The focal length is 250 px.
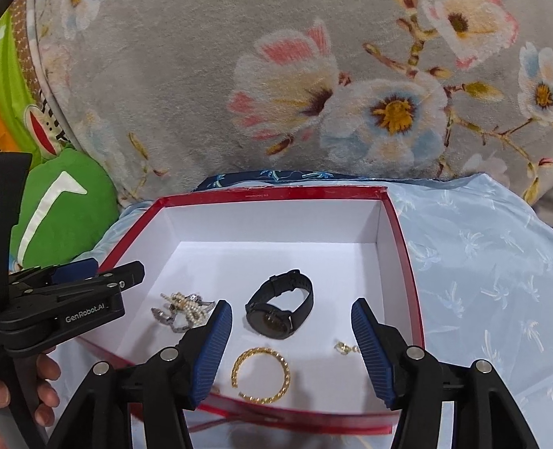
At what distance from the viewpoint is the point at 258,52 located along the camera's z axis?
29.2 cm

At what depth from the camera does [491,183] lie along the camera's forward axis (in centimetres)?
33.3

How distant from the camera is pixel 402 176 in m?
0.406

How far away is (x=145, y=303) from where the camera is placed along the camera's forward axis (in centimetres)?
30.4

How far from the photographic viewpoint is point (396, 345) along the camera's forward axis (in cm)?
7.4

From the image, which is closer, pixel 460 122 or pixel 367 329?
pixel 367 329

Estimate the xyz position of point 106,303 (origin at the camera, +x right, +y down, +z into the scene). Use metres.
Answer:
(-0.101, 0.044, 0.116)

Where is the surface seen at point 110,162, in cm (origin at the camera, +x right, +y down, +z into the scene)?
(-40.2, -15.6, 49.0)

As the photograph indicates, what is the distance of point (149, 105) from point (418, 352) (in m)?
0.495

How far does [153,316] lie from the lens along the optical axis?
283 mm

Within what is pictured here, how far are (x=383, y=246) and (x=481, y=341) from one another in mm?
172

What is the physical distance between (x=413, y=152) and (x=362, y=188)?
0.568 ft

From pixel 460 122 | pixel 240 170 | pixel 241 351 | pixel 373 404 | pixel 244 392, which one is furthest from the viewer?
pixel 240 170

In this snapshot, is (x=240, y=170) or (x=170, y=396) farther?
(x=240, y=170)

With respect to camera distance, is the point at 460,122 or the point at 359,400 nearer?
the point at 359,400

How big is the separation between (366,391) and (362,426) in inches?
1.61

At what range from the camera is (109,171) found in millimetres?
516

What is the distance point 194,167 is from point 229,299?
0.294 m

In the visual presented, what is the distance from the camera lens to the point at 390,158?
383 millimetres

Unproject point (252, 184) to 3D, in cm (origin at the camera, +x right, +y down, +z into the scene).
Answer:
(-4.1, -6.7, 41.6)

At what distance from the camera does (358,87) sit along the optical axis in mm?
312

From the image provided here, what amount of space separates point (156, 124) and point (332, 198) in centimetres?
35.1

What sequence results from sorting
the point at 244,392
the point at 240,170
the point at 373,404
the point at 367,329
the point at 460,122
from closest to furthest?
1. the point at 367,329
2. the point at 373,404
3. the point at 244,392
4. the point at 460,122
5. the point at 240,170
